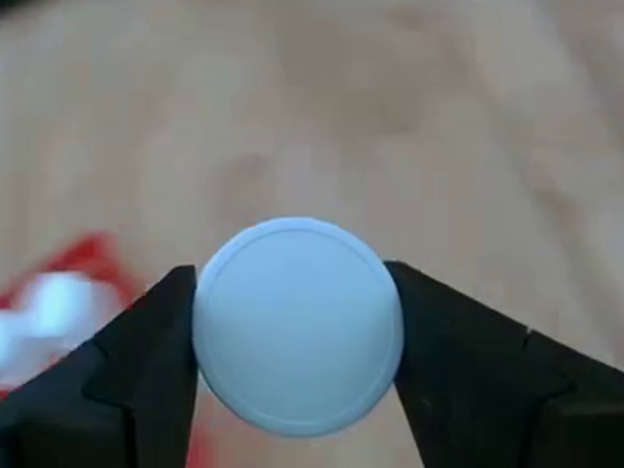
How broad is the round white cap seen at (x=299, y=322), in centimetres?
3.4 centimetres
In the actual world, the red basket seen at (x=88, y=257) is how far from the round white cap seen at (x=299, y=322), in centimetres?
25.4 centimetres
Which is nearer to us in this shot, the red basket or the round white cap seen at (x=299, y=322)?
the round white cap
